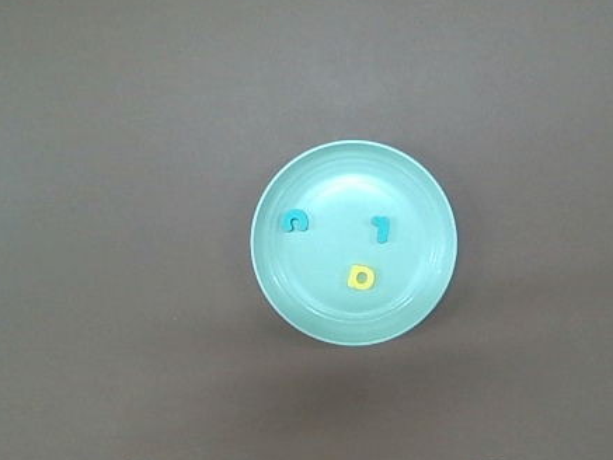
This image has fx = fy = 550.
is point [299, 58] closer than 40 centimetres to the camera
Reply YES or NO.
NO
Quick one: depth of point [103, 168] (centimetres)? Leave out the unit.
55.9
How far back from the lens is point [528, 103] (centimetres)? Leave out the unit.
51.8
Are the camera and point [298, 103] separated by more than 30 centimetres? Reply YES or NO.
YES
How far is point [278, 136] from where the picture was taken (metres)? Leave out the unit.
0.542
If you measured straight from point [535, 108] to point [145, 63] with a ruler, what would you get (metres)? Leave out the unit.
0.379
